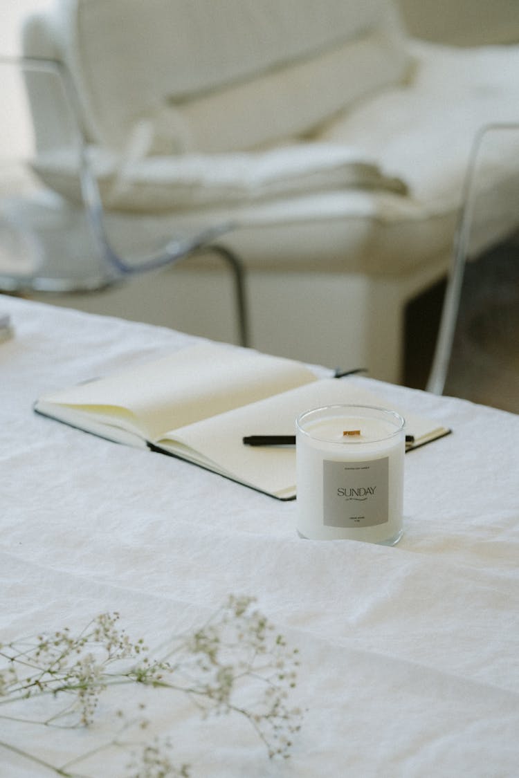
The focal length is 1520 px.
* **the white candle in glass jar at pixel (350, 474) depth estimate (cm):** 103
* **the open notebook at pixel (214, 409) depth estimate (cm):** 128
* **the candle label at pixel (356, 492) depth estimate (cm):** 104
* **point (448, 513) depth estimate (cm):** 111
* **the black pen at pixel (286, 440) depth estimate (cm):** 120
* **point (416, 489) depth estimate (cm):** 115
